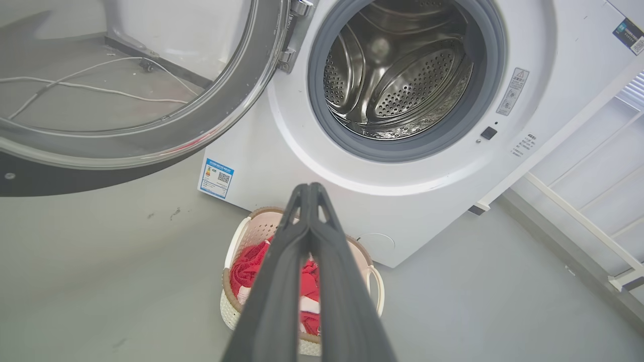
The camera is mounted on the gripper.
Which object has the greater depth, the spot at pixel (341, 143) or the spot at pixel (223, 108)? Answer: spot at pixel (341, 143)
How far does the camera sit from the spot at pixel (214, 113) (millimetres)? A rough figure will do. Number only. Answer: 315
At what distance from the camera does the spot at pixel (213, 93) appear (millimetres)? A rough figure will do. Number only. Answer: 324
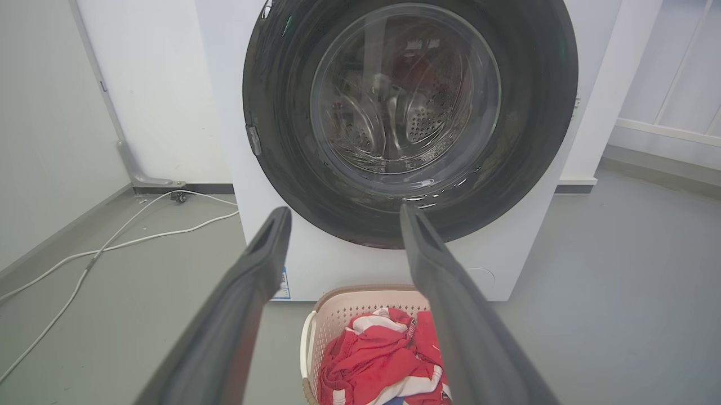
Which object has the greater depth, the spot at pixel (455, 28) or the spot at pixel (186, 212)? Answer: spot at pixel (186, 212)
How far does the camera sit from the spot at pixel (141, 295) (millimetres)? A rough figure will do. Number only. Answer: 731
At what distance from the camera does the spot at pixel (428, 47) appear (millimetres)? A rough figure will do. Number only. Answer: 423
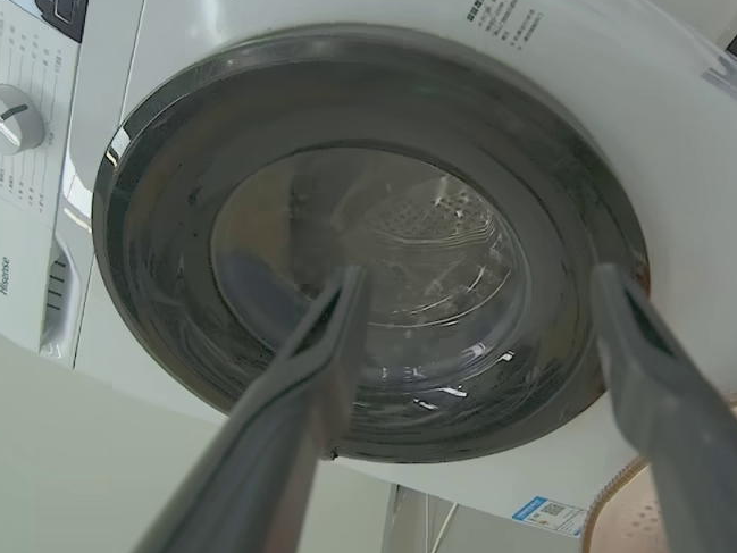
Which object has the greater depth, the spot at pixel (126, 468) or the spot at pixel (436, 45)? Answer: spot at pixel (126, 468)
How far does the camera sit from the spot at pixel (266, 139) (millimetres)? A rough figure will do. Number only. Answer: 440
At what distance from the camera does the spot at pixel (30, 453) appear (millimetres)? A rough figure will do. Number only. Answer: 1318
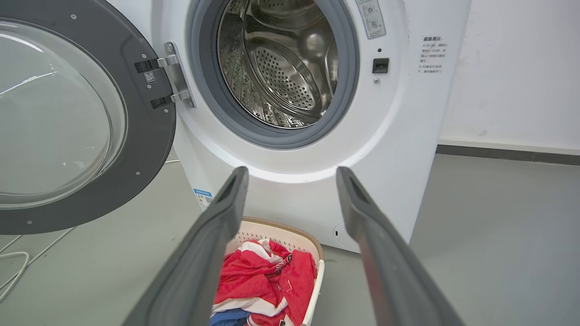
Which object has the greater depth, the spot at pixel (45, 120) or the spot at pixel (294, 79)? Answer: spot at pixel (294, 79)
How far does the camera sit from the spot at pixel (308, 217) (millimetres)? A rough figure will do. Number only. Answer: 563
At what distance from the camera does the spot at pixel (83, 150) appear (millimetres)? A rough figure will do. Number only. Answer: 412
